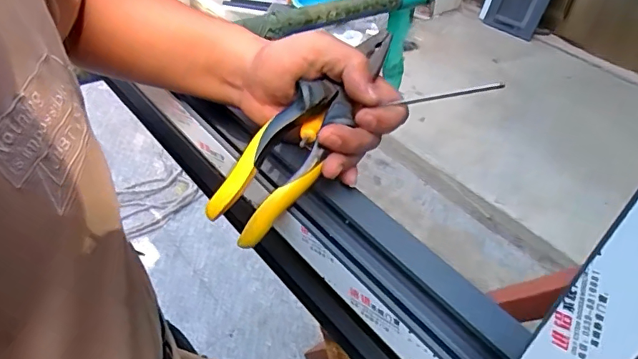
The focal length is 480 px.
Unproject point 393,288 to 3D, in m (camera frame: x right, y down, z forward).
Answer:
(0.057, 0.083, 0.364)

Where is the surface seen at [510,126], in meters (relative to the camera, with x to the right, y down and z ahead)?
(0.892, -0.245, 2.232)

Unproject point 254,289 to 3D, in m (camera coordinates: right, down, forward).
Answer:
(-0.243, 0.414, 1.796)

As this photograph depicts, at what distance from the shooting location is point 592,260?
0.614ft

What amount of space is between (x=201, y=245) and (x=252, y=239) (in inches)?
66.54

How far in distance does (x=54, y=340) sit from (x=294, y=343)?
56.72 inches

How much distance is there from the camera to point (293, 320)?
1700 millimetres

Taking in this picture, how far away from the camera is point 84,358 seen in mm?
312

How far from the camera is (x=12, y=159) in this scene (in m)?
0.245

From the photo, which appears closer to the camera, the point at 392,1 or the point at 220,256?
the point at 392,1

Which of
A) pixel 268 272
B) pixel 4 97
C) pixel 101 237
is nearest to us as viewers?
pixel 4 97

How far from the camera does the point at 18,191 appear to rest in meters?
0.250

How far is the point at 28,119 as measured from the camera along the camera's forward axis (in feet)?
0.834

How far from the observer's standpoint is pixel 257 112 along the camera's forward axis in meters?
0.412

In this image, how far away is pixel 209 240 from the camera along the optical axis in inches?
77.84

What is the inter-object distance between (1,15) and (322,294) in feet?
1.169

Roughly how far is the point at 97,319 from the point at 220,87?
0.211m

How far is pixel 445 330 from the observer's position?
0.338 meters

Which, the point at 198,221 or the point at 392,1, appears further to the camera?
the point at 198,221

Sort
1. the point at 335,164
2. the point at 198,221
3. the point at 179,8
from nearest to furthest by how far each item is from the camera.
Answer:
1. the point at 335,164
2. the point at 179,8
3. the point at 198,221

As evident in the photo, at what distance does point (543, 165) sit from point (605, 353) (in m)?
2.191

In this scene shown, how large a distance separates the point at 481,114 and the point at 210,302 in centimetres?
148.6

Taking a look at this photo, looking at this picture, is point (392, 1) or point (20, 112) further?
point (392, 1)
